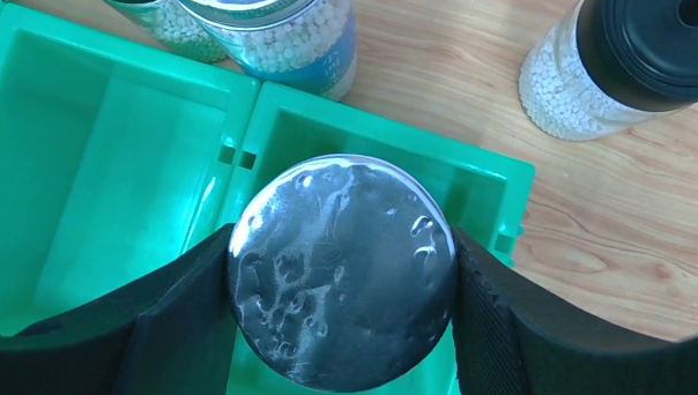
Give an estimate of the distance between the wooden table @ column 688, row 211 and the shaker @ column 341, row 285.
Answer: ~24.7 cm
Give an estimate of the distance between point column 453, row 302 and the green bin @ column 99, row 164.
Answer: ~24.4 cm
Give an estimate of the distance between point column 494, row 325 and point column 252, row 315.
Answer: ~5.8 cm
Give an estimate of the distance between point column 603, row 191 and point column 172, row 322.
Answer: ~25.5 cm
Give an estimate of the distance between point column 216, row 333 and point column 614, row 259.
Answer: ~23.8 cm
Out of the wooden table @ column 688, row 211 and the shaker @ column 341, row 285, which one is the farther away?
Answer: the wooden table
